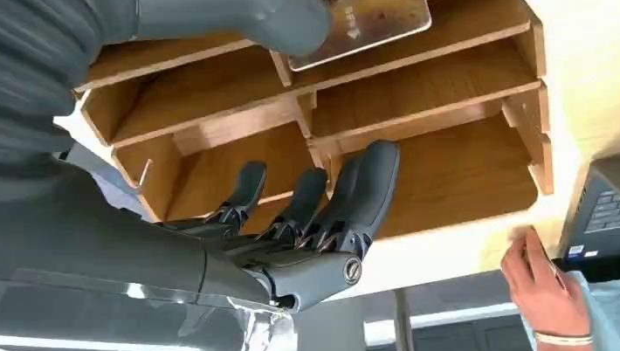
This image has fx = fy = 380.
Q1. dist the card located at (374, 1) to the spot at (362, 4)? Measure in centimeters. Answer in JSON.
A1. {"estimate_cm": 0.5}

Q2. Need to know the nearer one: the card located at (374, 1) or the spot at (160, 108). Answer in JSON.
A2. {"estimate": "card located at (374, 1)"}

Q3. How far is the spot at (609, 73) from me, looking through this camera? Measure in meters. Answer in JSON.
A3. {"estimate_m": 0.275}

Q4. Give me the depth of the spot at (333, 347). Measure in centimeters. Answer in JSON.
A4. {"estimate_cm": 110.4}

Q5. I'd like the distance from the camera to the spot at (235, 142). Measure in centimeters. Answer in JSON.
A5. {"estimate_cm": 26.9}

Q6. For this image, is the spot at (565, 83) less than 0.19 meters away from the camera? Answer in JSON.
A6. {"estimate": false}

